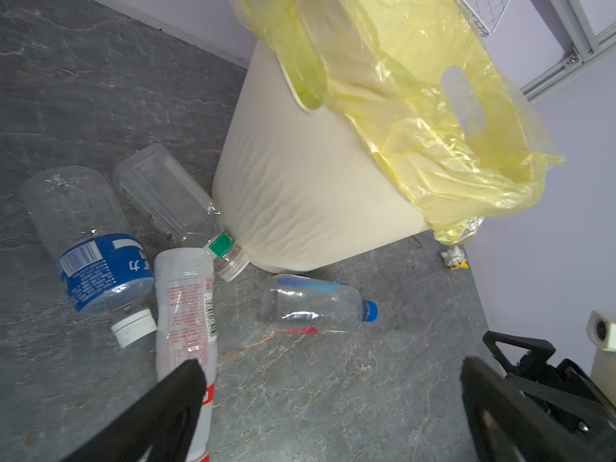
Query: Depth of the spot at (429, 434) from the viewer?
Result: 437 millimeters.
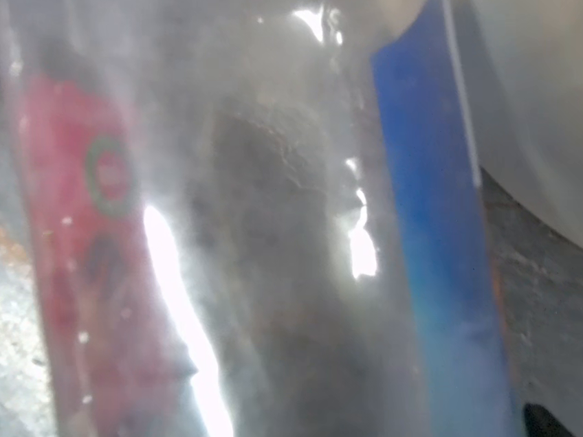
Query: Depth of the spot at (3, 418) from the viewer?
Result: 118 millimeters.
